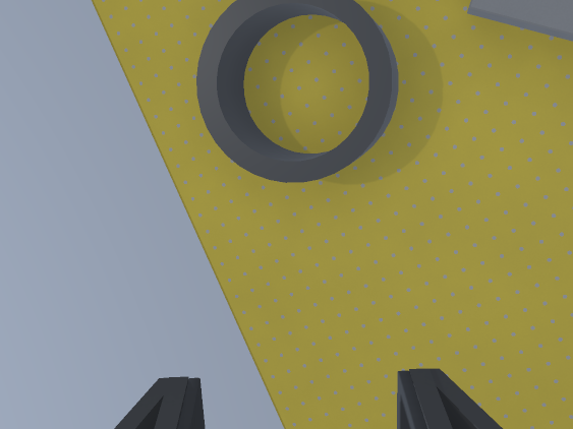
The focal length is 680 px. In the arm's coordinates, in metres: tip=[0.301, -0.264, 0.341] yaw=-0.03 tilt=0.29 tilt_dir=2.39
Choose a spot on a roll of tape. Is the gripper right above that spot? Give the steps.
Roll of tape: pixel (233, 60)
Where the gripper would land: (401, 188)
Error right in the picture ≈ -0.084 m
Error up in the picture ≈ 0.073 m
Picture right, in the arm's axes = (cos(yaw), sin(yaw)) = (cos(-0.03), sin(-0.03)) = (1.000, -0.030)
Picture up, in the arm's axes = (-sin(yaw), cos(yaw)) = (0.030, 1.000)
Move = error right · picture right + error up · picture up = -0.084 · (1.000, -0.030) + 0.073 · (0.030, 1.000) = (-0.082, 0.076) m
Goal = tip + move = (0.301, -0.264) + (-0.082, 0.076) = (0.219, -0.188) m
Length of the move = √((-0.082)² + 0.076²) = 0.112 m
Lined up (within 0.02 m)? 0.112 ≥ 0.02, so no
